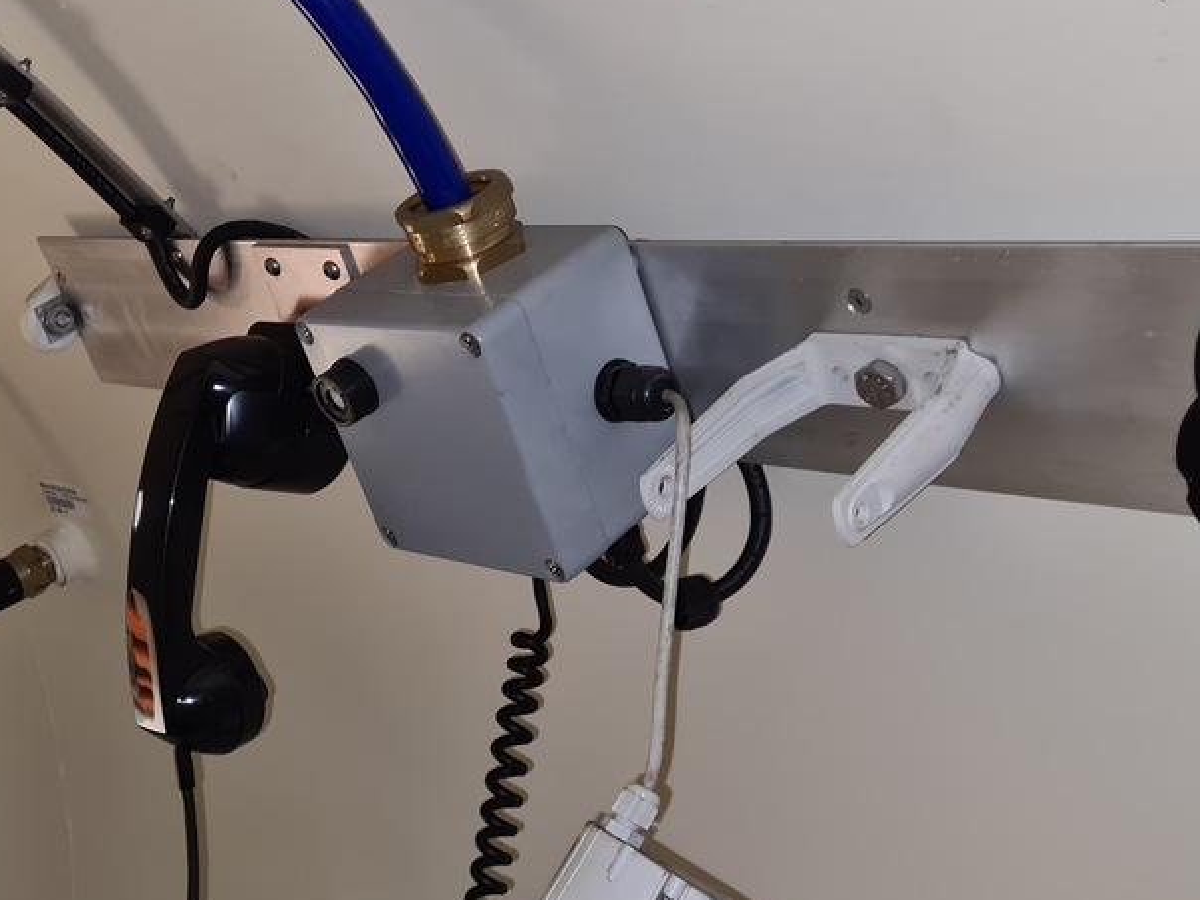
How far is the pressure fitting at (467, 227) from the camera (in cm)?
75.6
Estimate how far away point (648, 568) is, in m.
0.772
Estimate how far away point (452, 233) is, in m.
0.742
